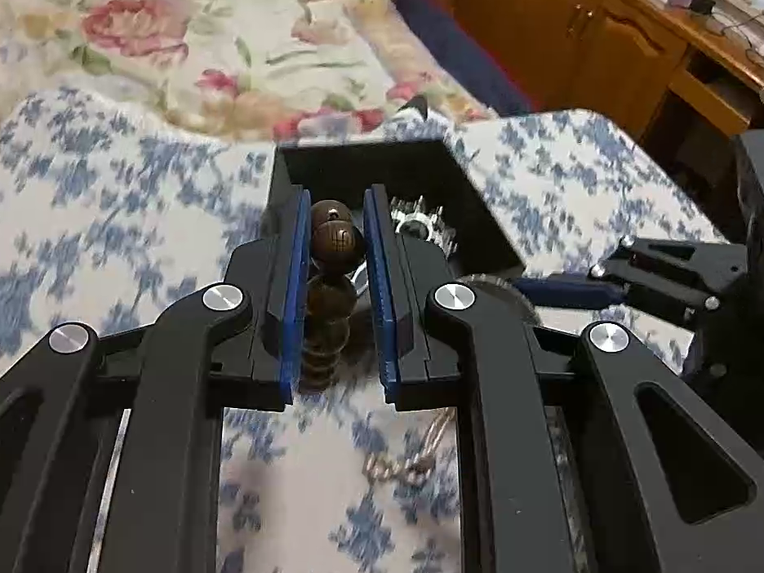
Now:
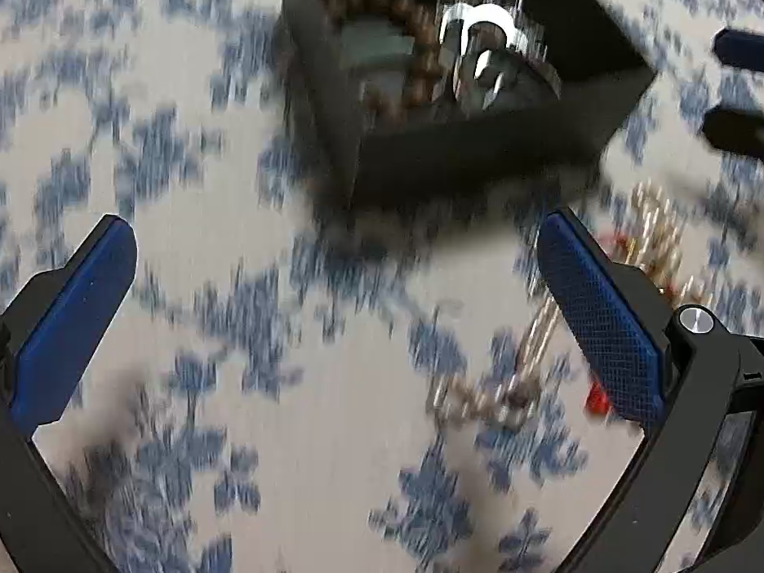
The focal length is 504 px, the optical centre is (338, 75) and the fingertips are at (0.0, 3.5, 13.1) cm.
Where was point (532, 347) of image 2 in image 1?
[430, 438]
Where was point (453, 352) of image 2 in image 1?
[379, 440]
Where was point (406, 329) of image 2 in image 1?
[350, 425]
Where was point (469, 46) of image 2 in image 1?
[399, 240]
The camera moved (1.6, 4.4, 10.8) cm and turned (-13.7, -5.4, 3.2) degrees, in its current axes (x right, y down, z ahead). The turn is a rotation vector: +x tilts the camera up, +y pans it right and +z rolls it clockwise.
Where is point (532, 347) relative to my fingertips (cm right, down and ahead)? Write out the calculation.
Match in image 1: (430, 438)
Lens distortion: too large to triangulate
Depth ≈ 15.2 cm
Right of the camera ≈ 7.0 cm
Down from the camera ≈ 9.8 cm
From the fingertips = (right, down, depth) - fingertips = (7.0, 9.8, 15.2) - (0.0, 3.5, 13.1) = (7.0, 6.3, 2.1) cm
Is that point where the fingertips would close? no
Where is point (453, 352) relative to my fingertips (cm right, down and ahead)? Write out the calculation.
Match in image 1: (379, 440)
Lens distortion: too large to triangulate
Depth ≈ 15.1 cm
Right of the camera ≈ 4.0 cm
Down from the camera ≈ 9.5 cm
From the fingertips = (right, down, depth) - fingertips = (4.0, 9.5, 15.1) - (0.0, 3.5, 13.1) = (4.0, 6.0, 2.0) cm
Is that point where the fingertips would close? no
